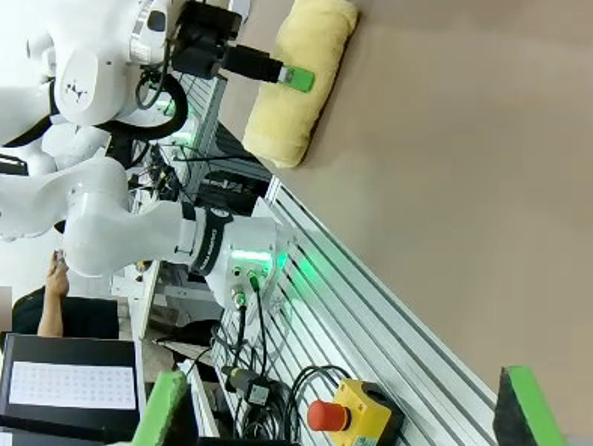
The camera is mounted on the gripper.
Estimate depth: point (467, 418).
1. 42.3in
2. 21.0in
2
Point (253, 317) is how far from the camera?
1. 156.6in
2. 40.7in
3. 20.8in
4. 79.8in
2
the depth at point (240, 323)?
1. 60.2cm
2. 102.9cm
2
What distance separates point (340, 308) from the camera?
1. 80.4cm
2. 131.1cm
1
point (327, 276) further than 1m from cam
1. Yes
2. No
2
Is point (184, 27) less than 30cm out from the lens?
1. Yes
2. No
2
